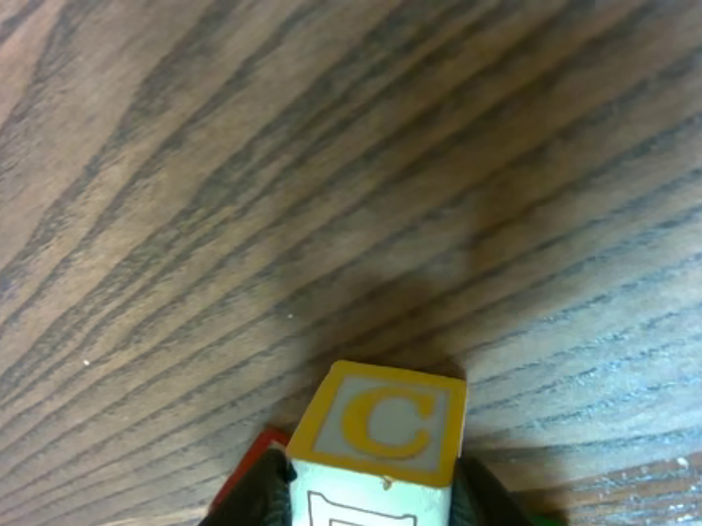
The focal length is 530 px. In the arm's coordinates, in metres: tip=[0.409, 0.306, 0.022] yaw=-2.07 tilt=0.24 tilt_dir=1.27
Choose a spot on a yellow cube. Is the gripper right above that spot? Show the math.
Yellow cube: at (376, 438)
Spot straight below the gripper: (382, 480)
Gap right in the image: about -0.002 m
Gap up in the image: about 0.007 m
Image right, in the arm's axes = (cos(yaw), sin(yaw)) = (cos(-2.07), sin(-2.07)) = (-0.479, -0.878)
Image up, in the arm's axes = (-sin(yaw), cos(yaw)) = (0.878, -0.479)
Move = gap right * image right + gap up * image up = -0.002 * (-0.479, -0.878) + 0.007 * (0.878, -0.479) = (0.007, -0.002) m
Target = tip + move = (0.409, 0.306) + (0.007, -0.002) = (0.416, 0.304) m
Distance to move = sqrt(0.007^2 + (-0.002)^2) = 0.007 m
Lined up (within 0.02 m)? 0.007 < 0.02, so yes
